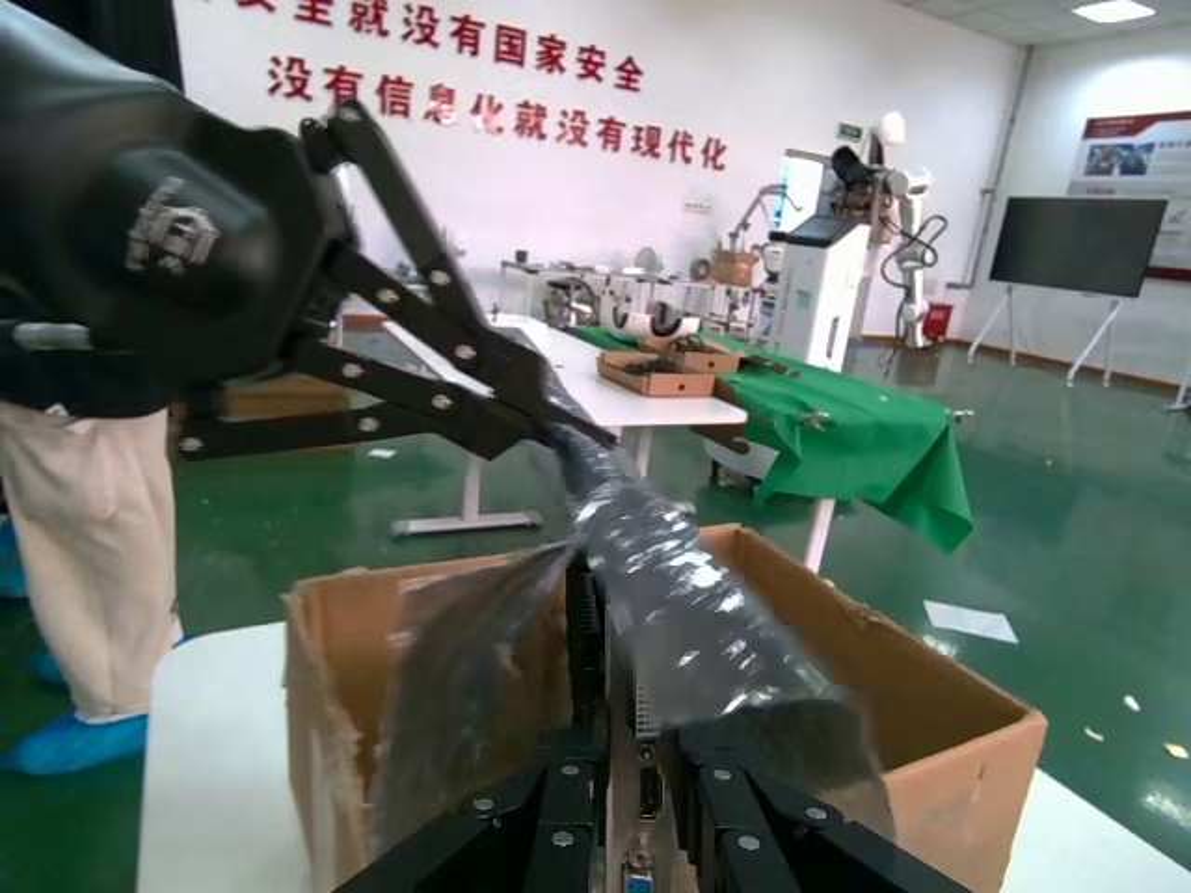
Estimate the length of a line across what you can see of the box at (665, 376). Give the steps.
True span ≈ 28.1 cm
Edges: (597, 367), (713, 383)
Span in pixels = √((713 - 597)² + (383 - 367)²) = 117 px
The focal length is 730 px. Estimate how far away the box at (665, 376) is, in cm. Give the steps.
Distance from the camera = focal length × true span / span in pixels = 730 × 28.1 / 117 = 175.3 cm
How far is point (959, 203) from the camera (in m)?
7.31
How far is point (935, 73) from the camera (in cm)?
715.0
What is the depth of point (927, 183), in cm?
292.4
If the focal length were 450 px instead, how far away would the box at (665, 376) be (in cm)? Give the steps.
Distance from the camera = focal length × true span / span in pixels = 450 × 28.1 / 117 = 108.1 cm
